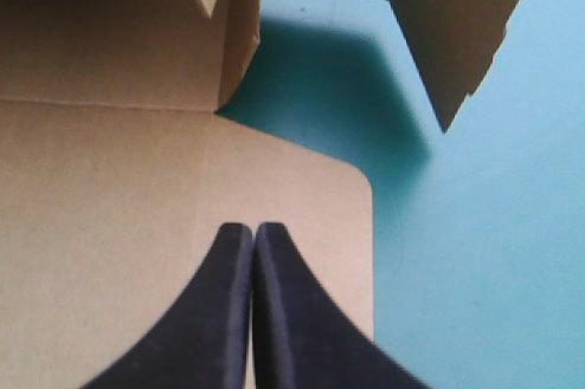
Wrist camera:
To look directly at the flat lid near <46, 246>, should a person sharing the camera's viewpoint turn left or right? left
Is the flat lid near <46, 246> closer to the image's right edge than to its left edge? no
